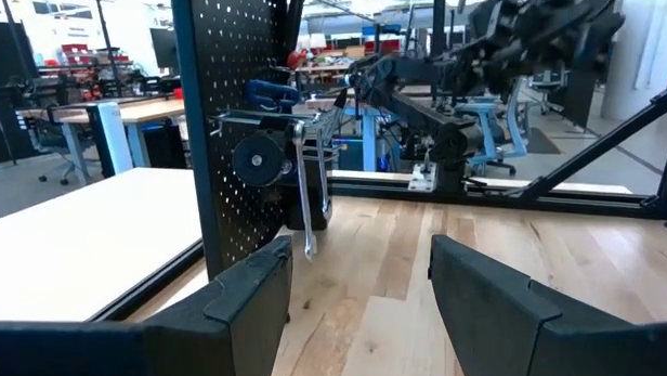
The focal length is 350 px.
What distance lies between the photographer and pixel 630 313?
1.273 ft

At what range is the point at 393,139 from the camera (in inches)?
108.84

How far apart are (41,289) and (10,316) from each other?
0.06m

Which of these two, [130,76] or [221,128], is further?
[130,76]

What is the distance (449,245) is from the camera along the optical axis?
9.7cm

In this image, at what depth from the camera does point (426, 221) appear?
63.4cm

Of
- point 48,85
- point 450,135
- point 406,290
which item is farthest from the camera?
point 48,85

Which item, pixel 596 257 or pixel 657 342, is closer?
pixel 657 342

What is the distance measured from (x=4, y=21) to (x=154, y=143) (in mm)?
1830

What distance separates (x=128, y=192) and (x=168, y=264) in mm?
472

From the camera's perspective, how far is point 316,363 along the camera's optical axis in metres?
0.34

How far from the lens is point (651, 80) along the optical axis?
3592 mm

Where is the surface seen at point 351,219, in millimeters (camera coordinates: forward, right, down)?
(659, 33, 59)

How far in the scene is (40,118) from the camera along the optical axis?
310.8 cm

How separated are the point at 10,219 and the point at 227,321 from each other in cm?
95.4

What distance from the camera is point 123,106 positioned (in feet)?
10.12

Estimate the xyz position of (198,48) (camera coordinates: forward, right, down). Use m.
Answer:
(0.289, -0.111, -0.115)

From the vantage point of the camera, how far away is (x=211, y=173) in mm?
324

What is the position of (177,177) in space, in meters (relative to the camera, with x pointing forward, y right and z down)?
(0.975, -0.436, -0.030)

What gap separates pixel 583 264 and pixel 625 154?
3836 millimetres

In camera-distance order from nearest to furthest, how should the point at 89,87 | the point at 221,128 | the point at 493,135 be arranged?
the point at 221,128 < the point at 493,135 < the point at 89,87

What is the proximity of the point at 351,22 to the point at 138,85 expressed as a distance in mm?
2707

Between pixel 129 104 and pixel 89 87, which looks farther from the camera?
pixel 89 87
